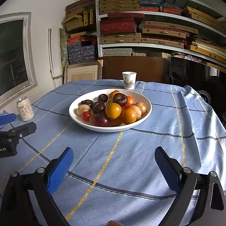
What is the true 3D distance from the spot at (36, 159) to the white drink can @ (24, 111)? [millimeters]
238 mm.

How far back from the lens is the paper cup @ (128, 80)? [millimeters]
511 mm.

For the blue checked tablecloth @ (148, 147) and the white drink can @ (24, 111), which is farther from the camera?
The white drink can.

